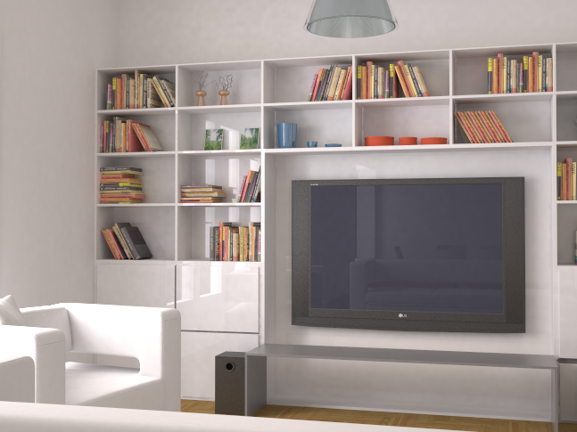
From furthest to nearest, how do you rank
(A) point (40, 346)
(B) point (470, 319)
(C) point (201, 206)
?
(C) point (201, 206), (B) point (470, 319), (A) point (40, 346)

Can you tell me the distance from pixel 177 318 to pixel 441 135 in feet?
8.03

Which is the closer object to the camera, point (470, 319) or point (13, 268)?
point (13, 268)

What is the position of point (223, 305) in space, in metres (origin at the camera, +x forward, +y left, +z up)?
(5.75, 0.47, -0.65)

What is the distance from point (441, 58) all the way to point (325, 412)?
8.57 feet

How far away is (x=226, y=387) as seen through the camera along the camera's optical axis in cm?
538

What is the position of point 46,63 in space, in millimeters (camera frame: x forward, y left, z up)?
(5420, 1654, 1044)

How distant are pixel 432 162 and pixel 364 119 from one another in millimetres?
594

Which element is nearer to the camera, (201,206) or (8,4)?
(8,4)

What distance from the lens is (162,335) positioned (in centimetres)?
414

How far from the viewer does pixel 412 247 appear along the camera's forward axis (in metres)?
5.60

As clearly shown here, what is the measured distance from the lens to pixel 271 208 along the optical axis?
230 inches

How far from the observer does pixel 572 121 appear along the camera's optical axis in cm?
539

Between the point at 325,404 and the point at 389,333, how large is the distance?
683 millimetres

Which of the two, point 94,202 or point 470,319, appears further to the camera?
point 94,202

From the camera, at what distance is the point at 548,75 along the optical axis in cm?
519

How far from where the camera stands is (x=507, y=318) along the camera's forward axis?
542cm

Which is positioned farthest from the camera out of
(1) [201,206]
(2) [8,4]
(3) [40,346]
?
(1) [201,206]

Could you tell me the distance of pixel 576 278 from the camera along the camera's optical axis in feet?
16.7

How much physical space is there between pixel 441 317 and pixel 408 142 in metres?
1.25

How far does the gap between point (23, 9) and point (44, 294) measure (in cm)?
190

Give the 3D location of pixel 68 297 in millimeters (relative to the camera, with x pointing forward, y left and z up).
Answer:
(5682, 1576, -587)

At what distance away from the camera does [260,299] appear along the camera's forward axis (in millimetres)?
5688
